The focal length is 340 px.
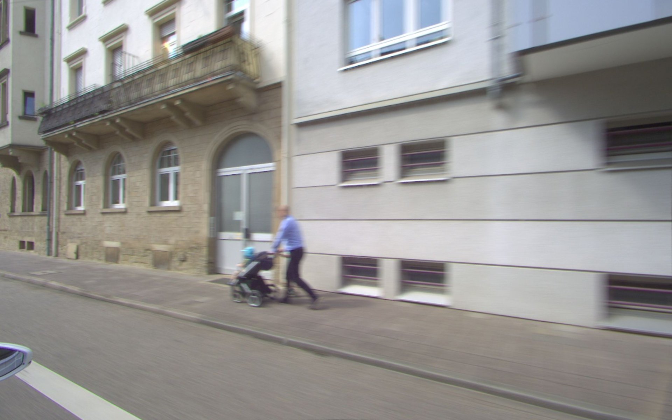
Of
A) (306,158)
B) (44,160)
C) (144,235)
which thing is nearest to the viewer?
(306,158)

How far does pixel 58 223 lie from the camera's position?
14410mm

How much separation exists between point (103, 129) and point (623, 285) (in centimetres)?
1443

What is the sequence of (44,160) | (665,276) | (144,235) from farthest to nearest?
(44,160)
(144,235)
(665,276)

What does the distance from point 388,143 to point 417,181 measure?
34.3 inches

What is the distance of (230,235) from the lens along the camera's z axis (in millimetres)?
9037

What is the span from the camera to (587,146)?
191 inches

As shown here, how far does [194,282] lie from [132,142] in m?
5.94

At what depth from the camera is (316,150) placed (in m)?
7.32

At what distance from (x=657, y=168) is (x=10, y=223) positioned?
24.5 meters

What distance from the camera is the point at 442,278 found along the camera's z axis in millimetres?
6024

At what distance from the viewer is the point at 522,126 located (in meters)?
5.29

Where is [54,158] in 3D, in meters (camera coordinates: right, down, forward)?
(-12.03, -2.37, 14.67)

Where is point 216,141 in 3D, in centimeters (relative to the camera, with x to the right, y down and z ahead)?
(-317, -190, 909)

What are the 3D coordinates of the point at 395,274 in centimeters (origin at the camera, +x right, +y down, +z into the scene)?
(108, 102, 632)

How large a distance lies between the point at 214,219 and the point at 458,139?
21.7ft

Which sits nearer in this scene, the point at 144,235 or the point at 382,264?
the point at 382,264

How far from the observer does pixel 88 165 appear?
13052 mm

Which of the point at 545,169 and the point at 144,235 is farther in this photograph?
the point at 144,235

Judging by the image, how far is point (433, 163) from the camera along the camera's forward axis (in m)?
6.17

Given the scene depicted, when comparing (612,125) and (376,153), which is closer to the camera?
(612,125)

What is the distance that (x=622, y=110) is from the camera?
464 centimetres

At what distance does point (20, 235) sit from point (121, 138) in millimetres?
9846
